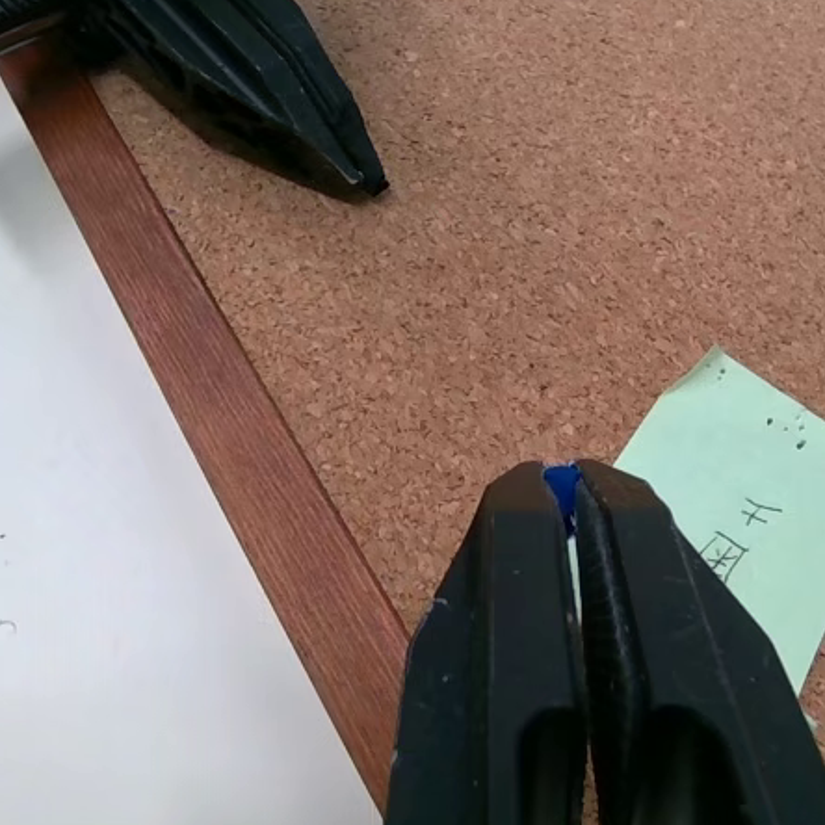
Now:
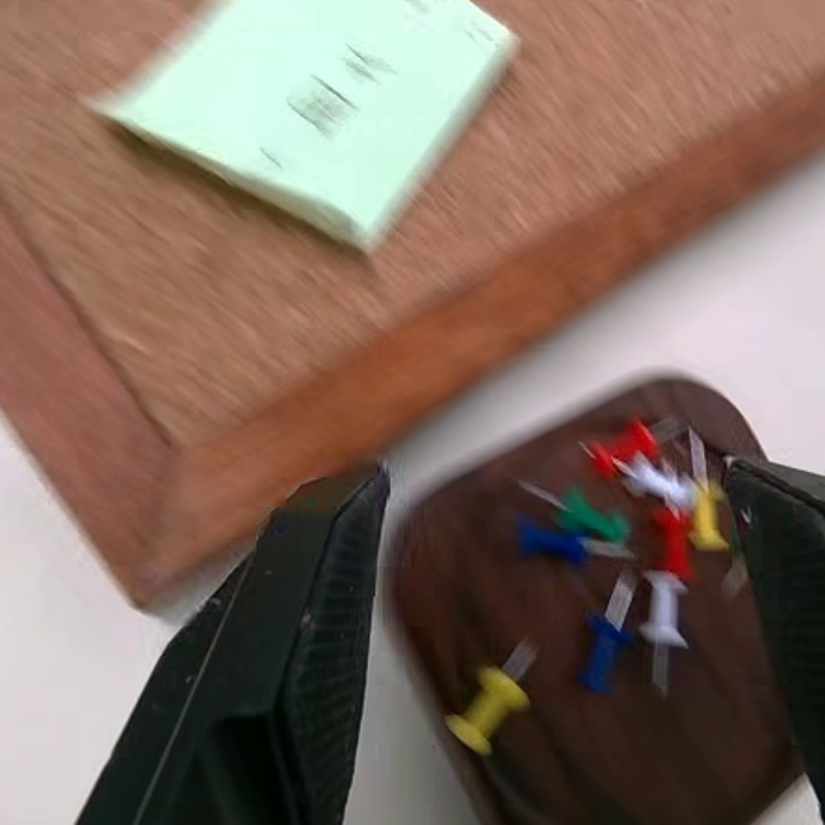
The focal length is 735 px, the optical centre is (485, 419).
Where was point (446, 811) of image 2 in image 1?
out of view
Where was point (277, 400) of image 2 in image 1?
out of view
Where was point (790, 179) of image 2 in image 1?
out of view
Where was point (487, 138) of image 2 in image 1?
out of view
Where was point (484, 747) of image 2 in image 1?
out of view
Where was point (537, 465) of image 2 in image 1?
out of view
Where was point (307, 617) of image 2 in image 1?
on the gripper
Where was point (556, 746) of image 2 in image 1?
out of view
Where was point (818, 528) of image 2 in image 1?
on the gripper
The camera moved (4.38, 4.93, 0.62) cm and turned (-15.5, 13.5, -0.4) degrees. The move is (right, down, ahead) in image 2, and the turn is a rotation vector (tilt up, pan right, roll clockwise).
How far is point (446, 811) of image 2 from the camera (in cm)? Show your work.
Match in image 1: out of view, so can't triangulate
Depth by eye ≈ 13.4 cm
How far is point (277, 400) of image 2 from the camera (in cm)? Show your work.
Match in image 1: out of view, so can't triangulate
Depth by eye ≈ 13.3 cm
